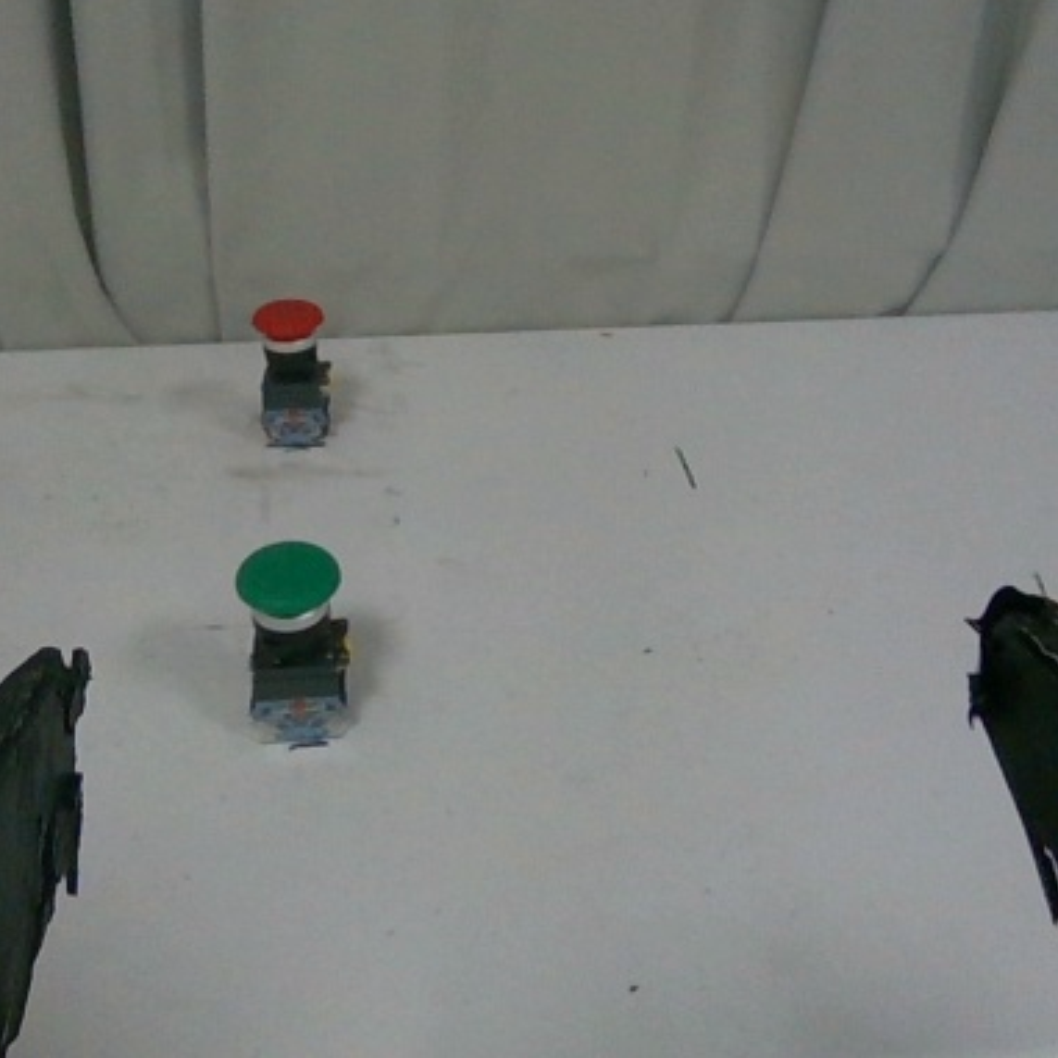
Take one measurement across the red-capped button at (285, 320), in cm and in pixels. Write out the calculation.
True span ≈ 3.7 cm
Edge pixels: (254, 320), (323, 320)
Span in pixels = 323 - 254 = 69 px
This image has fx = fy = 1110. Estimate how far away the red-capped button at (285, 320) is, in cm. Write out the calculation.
Depth = focal length × true span / span in pixels = 1110 × 3.7 / 69 = 59.5 cm
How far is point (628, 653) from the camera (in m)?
0.47
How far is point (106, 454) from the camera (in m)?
0.61
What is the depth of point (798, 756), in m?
0.42
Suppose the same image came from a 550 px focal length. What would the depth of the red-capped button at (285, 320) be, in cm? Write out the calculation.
Depth = focal length × true span / span in pixels = 550 × 3.7 / 69 = 29.5 cm
